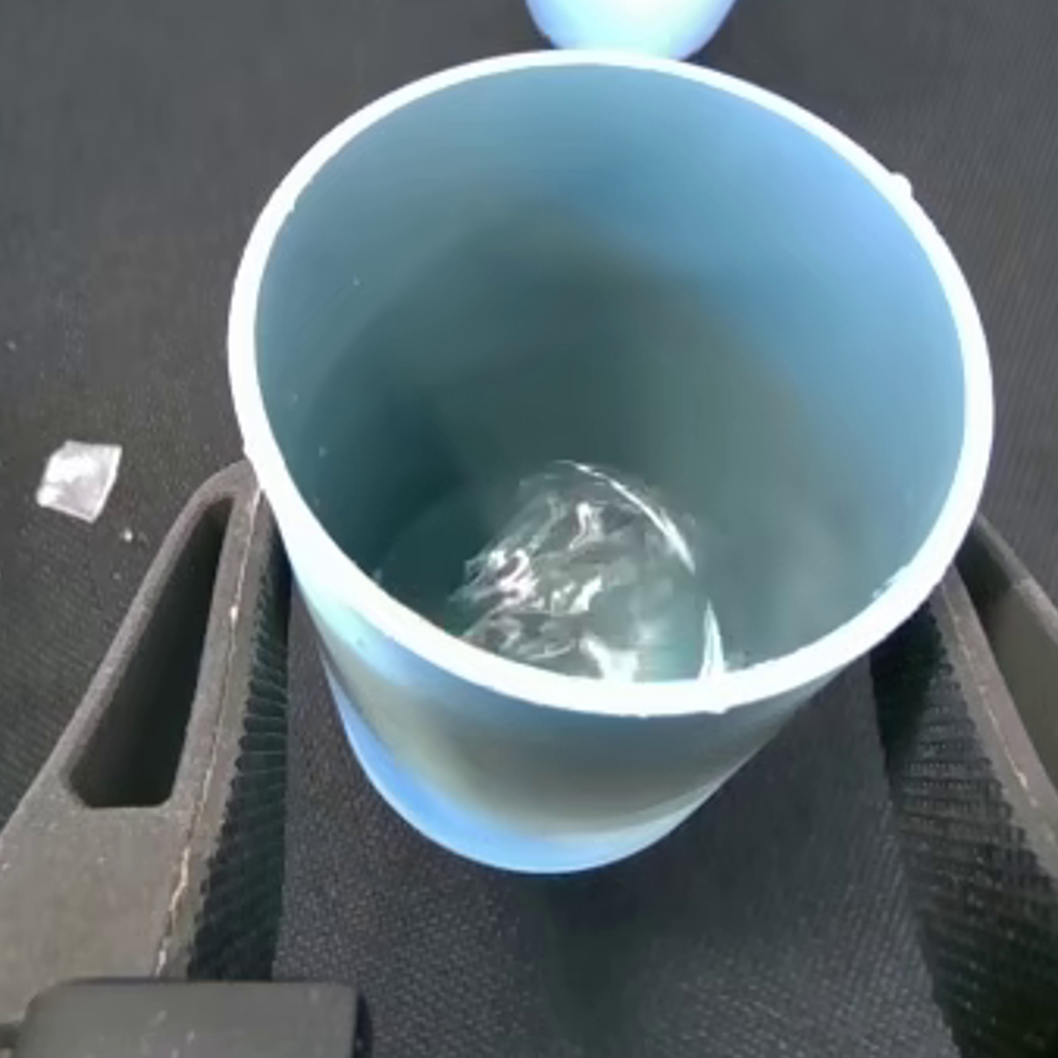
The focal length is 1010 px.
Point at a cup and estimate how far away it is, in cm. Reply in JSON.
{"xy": [596, 267], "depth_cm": 12.5}
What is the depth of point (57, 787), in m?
0.081
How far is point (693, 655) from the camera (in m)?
0.151
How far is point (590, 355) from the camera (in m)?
0.139
